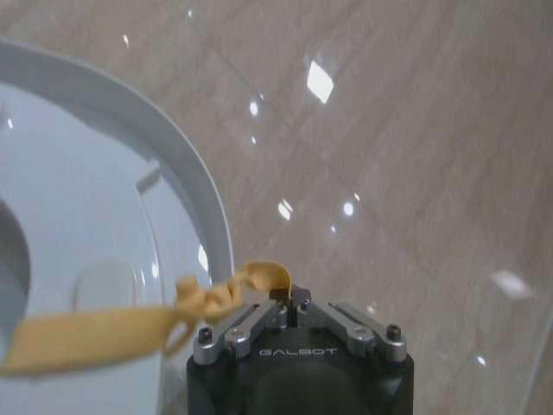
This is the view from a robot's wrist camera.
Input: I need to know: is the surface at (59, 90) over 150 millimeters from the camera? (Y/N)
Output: Y
